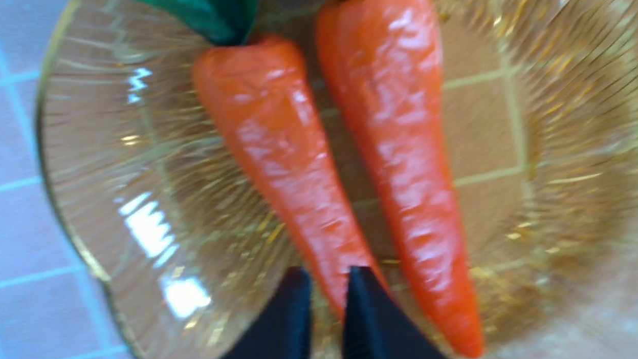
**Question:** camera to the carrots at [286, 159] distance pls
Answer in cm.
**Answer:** Somewhere near 15.4 centimetres.

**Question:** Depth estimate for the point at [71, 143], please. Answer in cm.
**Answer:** Around 18.6 centimetres.

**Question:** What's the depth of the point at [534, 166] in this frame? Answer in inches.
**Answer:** Roughly 7.6 inches from the viewpoint.

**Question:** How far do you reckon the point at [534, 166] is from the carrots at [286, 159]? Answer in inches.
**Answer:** My estimate is 4.3 inches.

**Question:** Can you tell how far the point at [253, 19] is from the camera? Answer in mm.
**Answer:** It's about 170 millimetres away.

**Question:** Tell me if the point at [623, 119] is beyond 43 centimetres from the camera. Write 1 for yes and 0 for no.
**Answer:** 0

